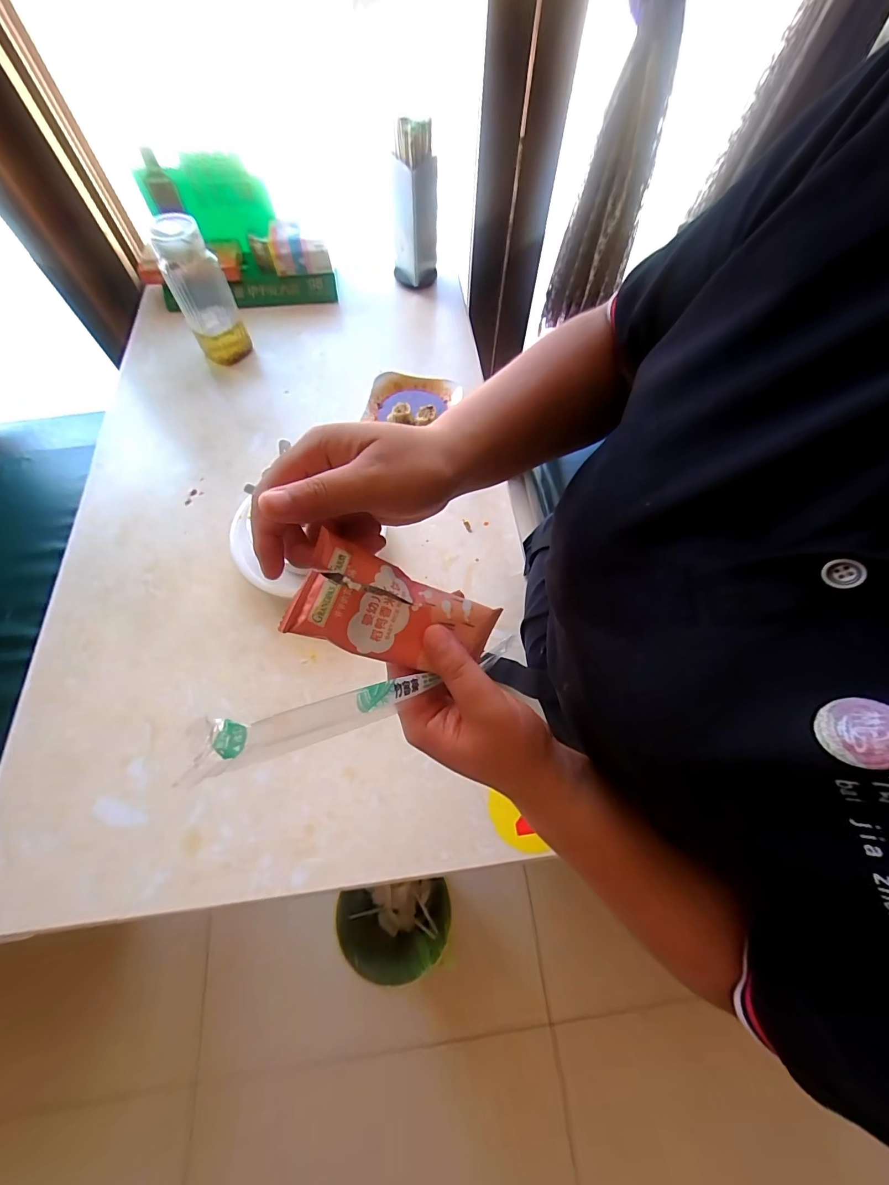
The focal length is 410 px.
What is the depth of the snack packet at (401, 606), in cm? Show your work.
Edges: (305, 580), (479, 660)
Physical size ≈ 10.4 cm
Size in the image = sqrt((479 - 305)^2 + (660 - 580)^2) = 192 px
Distance = focal length * physical size / size in the image = 410 * 10.4 / 192 = 22.2 cm
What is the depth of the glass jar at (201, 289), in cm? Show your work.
Edges: (161, 214), (236, 363)
Physical size ≈ 29.9 cm
Size in the image = sqrt((236 - 161)^2 + (363 - 214)^2) = 167 px
Distance = focal length * physical size / size in the image = 410 * 29.9 / 167 = 73.4 cm
